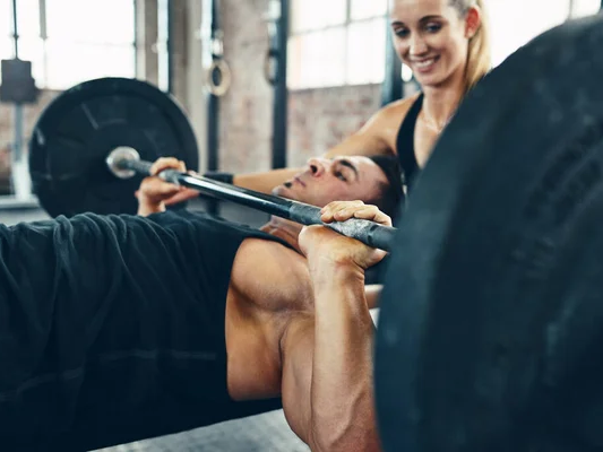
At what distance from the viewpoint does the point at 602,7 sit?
212cm

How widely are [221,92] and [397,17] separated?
3.28 m

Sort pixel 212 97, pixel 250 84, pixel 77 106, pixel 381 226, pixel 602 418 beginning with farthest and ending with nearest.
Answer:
1. pixel 250 84
2. pixel 212 97
3. pixel 77 106
4. pixel 381 226
5. pixel 602 418

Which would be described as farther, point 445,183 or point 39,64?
point 39,64

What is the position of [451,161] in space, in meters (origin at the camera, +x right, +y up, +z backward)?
(0.14, 0.06, -0.61)

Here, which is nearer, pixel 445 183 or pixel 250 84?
pixel 445 183

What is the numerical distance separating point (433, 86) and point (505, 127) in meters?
1.60

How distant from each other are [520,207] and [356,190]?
3.96ft

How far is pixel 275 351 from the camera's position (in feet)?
4.66

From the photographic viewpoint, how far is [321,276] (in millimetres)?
1112

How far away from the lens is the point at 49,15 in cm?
676

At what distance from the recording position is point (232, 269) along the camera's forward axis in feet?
4.84

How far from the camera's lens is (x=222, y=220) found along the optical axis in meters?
1.60

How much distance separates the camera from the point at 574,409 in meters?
0.74

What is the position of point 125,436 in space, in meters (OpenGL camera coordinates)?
(-0.38, -0.45, -1.42)

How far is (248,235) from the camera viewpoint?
1.52 metres

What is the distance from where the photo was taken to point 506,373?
0.66 m

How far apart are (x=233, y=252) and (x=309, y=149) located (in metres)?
4.59

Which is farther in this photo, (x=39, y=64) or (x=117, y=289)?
(x=39, y=64)

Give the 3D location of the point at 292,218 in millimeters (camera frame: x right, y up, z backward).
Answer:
(-19, 15, -1364)

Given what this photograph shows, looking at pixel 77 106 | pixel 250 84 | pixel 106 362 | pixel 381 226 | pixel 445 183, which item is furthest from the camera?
pixel 250 84

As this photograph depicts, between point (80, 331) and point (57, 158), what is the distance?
1403mm

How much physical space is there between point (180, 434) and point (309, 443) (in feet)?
2.48
